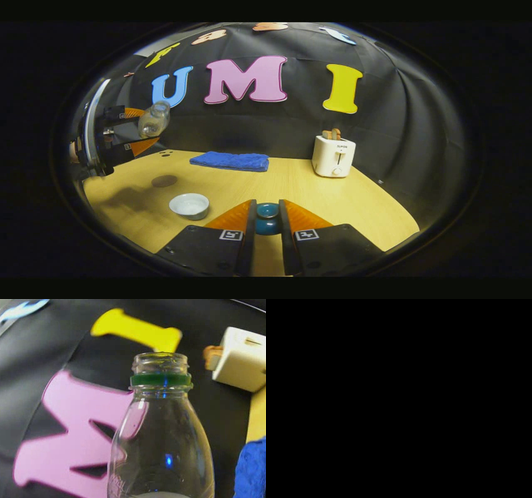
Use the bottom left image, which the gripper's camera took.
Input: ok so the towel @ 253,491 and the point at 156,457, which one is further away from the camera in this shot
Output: The towel @ 253,491.
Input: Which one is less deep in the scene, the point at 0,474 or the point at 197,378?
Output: The point at 0,474.
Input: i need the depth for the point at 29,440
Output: 48.3 centimeters.
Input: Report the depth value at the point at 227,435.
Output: 50.9 centimeters.
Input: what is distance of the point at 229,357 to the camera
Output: 45.8 centimeters.
